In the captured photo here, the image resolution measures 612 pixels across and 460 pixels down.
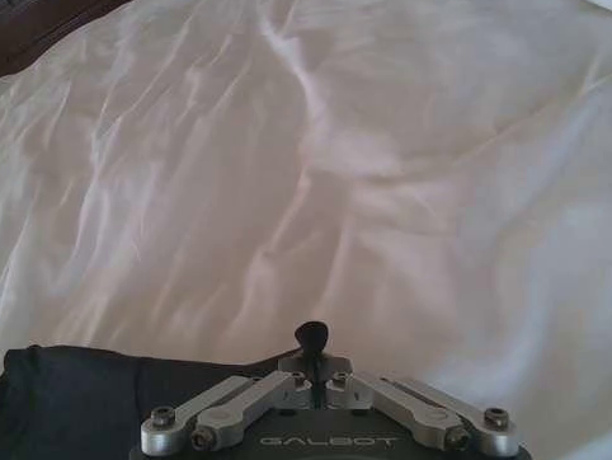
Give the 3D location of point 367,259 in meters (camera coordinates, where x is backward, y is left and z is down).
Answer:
(-0.314, -0.038, 0.019)

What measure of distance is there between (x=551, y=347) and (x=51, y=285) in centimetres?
42.2

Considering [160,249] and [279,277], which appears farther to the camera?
[160,249]

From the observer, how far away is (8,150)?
775 millimetres

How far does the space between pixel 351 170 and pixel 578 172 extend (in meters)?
0.157

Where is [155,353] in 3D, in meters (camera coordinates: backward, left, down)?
(-0.338, 0.105, 0.087)

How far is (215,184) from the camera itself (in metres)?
0.443

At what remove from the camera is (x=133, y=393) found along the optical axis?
11.42 inches

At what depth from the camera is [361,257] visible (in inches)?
12.52

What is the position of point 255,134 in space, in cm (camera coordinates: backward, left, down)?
(-47.8, 4.8, -9.1)

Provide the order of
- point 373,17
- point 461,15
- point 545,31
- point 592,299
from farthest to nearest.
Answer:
point 373,17
point 461,15
point 545,31
point 592,299

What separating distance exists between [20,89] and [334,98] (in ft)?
3.062

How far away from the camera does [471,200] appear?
0.298 meters

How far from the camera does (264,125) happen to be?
484 mm

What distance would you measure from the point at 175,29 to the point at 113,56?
149 millimetres

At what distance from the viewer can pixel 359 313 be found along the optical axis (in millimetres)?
287

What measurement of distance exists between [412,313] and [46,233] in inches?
16.89

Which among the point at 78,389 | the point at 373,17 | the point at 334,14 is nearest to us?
the point at 78,389

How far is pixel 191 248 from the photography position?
0.402 meters

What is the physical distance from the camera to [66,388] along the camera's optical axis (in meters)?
0.329

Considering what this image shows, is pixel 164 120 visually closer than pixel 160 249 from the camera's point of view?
No

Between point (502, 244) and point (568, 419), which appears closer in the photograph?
point (568, 419)

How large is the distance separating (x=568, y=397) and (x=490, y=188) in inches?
5.12
